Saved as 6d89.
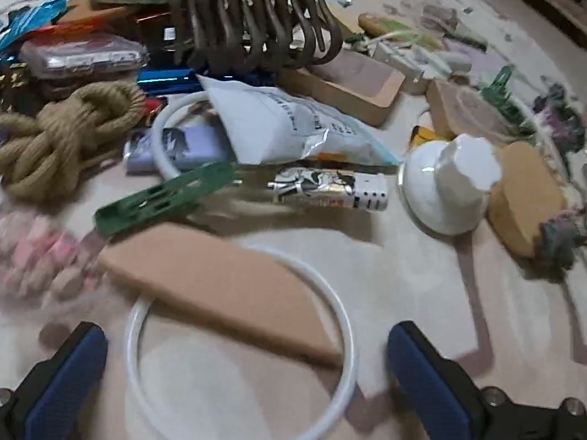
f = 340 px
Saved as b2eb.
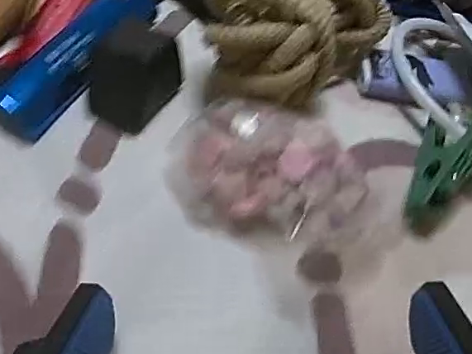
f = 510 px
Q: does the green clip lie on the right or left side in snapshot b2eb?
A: right
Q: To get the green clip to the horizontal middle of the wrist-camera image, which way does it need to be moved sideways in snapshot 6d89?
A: right
